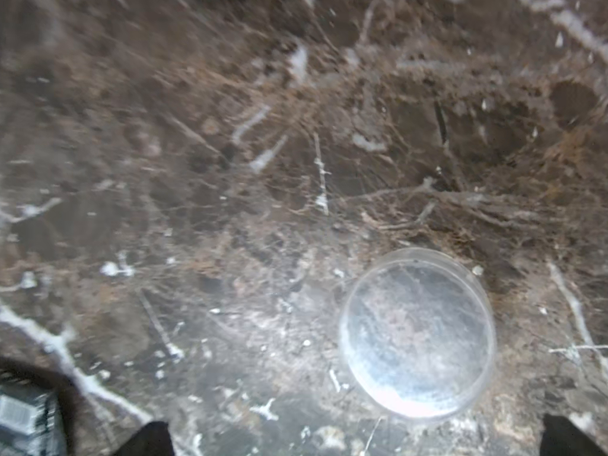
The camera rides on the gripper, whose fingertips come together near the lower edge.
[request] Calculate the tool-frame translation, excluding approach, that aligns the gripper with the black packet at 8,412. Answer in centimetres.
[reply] Left 20.3 cm, down 11.1 cm.
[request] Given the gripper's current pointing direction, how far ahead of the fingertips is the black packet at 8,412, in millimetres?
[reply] 94 mm.
